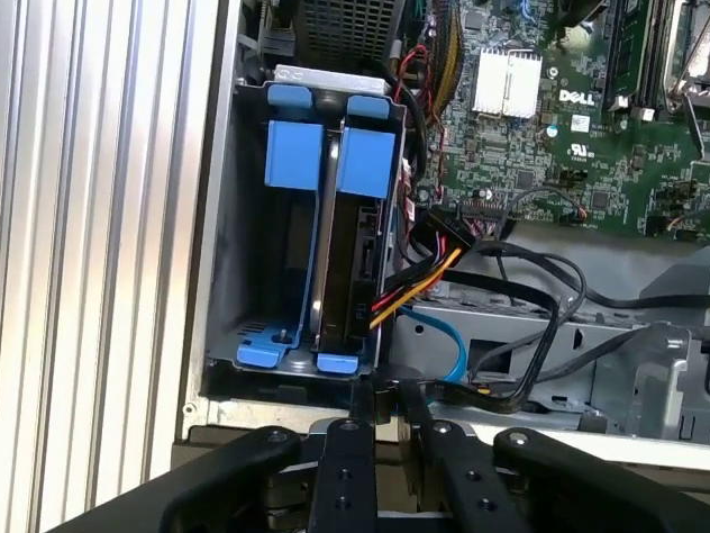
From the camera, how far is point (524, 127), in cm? 31.9 cm
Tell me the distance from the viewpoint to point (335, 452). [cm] 10.2 cm
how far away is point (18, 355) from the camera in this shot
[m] 0.336 m
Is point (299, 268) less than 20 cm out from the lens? nope
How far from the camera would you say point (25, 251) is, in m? 0.333 m
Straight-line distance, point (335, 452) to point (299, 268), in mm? 226 mm
